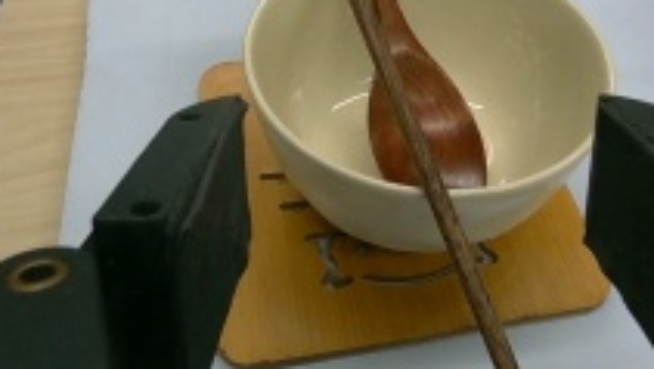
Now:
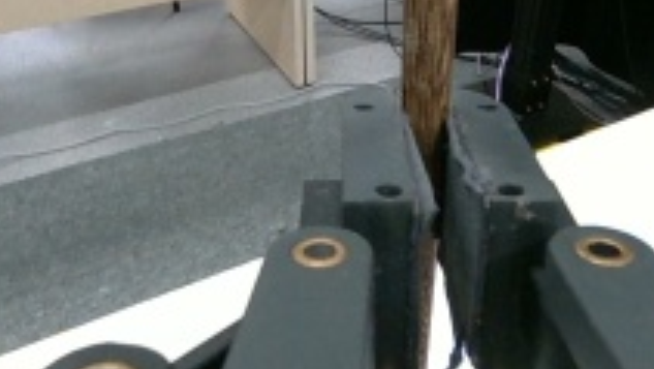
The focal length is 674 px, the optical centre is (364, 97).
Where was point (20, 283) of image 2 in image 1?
out of view
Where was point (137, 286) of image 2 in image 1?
hidden
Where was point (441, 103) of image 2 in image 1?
moved
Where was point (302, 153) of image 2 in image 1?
out of view
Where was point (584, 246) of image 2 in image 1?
on the gripper
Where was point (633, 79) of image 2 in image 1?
out of view
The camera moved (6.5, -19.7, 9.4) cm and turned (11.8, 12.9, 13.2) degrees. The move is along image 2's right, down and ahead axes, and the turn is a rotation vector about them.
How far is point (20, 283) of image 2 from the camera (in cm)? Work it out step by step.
Match in image 1: out of view, so can't triangulate
Estimated depth ≈ 126.2 cm
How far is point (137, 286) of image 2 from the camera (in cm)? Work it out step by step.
Match in image 1: hidden, so can't triangulate
Estimated depth ≈ 126.5 cm
